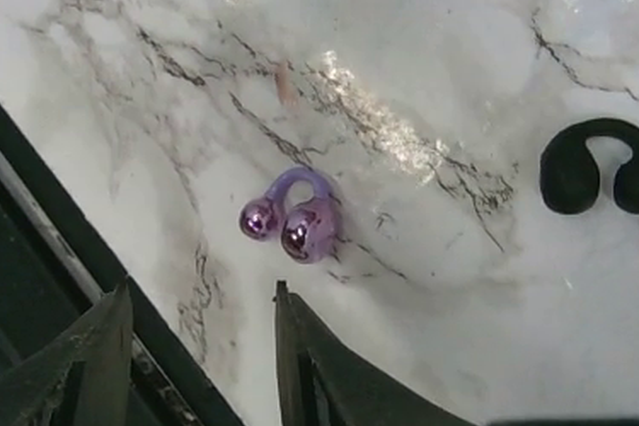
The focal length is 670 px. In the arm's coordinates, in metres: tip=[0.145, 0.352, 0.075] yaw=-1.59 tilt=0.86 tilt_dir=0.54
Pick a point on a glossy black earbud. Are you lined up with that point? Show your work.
Glossy black earbud: at (568, 164)
Going straight down, the gripper lands at: (295, 261)
Gap right in the picture ≈ 0.066 m
Gap up in the picture ≈ 0.029 m
Picture right, in the arm's axes = (cos(yaw), sin(yaw)) = (cos(-1.59), sin(-1.59)) = (-0.019, -1.000)
Picture up, in the arm's axes = (-sin(yaw), cos(yaw)) = (1.000, -0.019)
Move = gap right × picture right + gap up × picture up = 0.066 × (-0.019, -1.000) + 0.029 × (1.000, -0.019) = (0.028, -0.067) m
New position = tip + move = (0.145, 0.352) + (0.028, -0.067) = (0.173, 0.285) m
Length of the move = √(0.028² + (-0.067)²) = 0.073 m
Lined up (within 0.02 m)? 0.073 ≥ 0.02, so no
